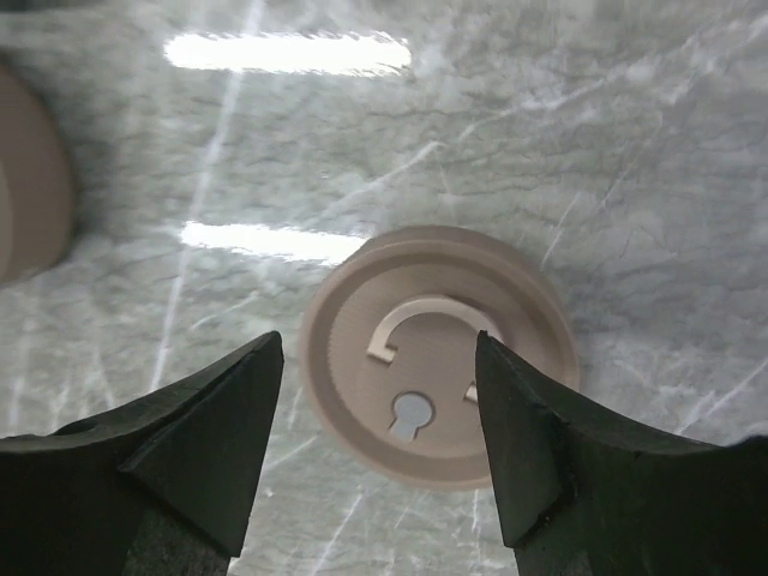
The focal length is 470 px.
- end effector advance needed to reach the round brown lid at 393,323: 26 millimetres.
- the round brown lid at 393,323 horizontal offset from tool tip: Right by 5 millimetres.
